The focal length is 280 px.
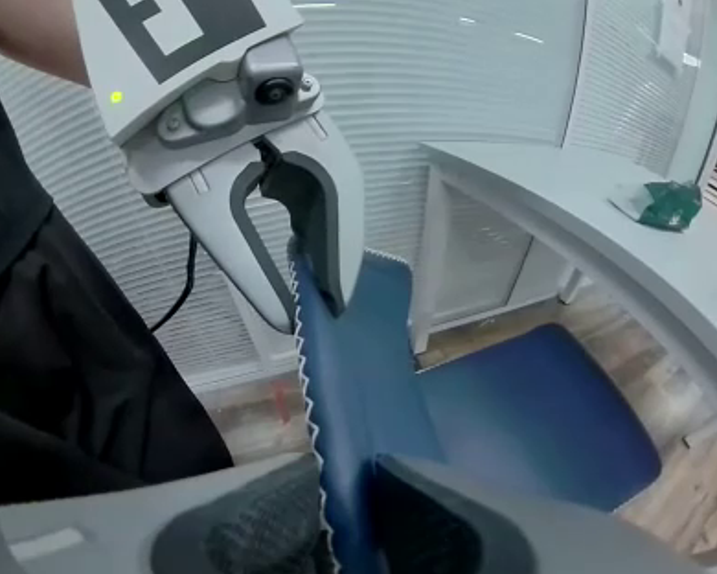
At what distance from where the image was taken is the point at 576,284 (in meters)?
1.213

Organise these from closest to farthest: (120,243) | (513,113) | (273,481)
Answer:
(273,481)
(120,243)
(513,113)

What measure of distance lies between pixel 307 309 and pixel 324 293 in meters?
0.024

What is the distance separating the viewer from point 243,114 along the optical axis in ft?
0.375

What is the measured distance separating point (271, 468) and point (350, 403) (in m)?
0.051

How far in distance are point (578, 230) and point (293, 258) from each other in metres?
0.378

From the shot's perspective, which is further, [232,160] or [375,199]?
[375,199]

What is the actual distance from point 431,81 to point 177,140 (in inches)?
27.95

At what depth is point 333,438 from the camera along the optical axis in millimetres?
107

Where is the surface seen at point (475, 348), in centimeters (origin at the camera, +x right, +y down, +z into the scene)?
(49.0, 25.0, 109.0)

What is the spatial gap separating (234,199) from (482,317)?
50.41 inches

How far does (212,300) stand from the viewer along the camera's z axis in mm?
766

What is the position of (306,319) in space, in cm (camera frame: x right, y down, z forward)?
(-2.6, 1.6, 13.7)

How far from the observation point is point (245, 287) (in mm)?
136

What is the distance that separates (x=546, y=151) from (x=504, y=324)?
770 mm

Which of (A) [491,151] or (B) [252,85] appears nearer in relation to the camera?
(B) [252,85]

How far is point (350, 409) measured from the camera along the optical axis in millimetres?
124

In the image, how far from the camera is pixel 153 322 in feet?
2.431

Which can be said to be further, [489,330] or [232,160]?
[489,330]

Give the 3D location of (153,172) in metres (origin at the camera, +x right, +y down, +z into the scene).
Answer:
(-0.095, -0.056, 0.110)

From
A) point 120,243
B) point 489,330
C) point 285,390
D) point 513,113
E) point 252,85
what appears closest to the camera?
point 252,85

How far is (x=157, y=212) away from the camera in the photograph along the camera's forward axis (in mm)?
585

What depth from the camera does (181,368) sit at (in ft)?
2.866
